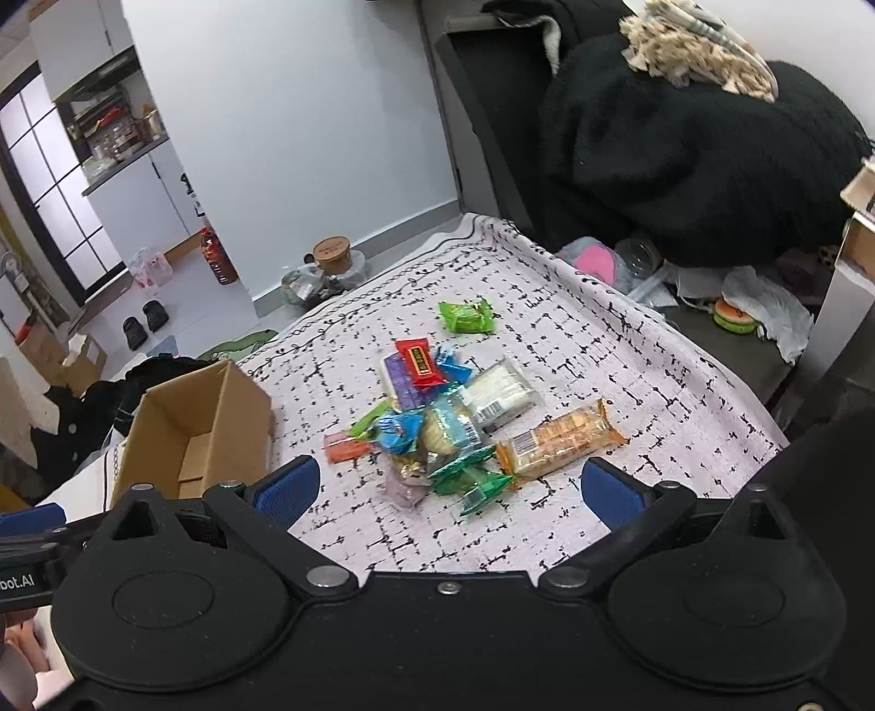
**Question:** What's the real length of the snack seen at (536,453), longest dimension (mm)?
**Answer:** 96 millimetres

